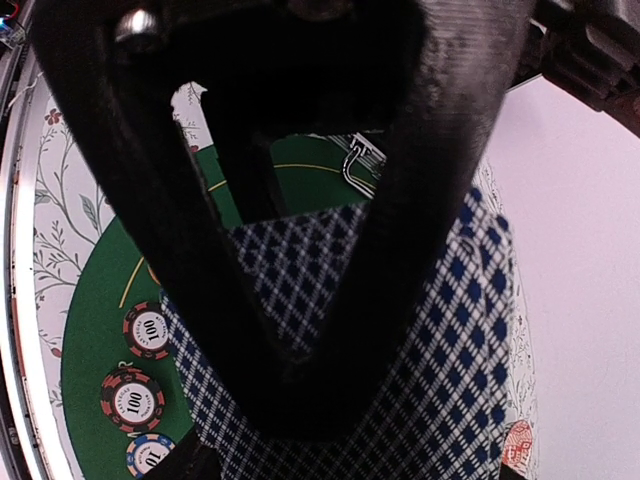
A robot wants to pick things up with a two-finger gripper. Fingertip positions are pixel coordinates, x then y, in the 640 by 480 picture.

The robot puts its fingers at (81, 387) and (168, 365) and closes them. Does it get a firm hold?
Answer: No

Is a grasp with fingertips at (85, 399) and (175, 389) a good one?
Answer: Yes

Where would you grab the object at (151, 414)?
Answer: [[87, 402], [173, 388]]

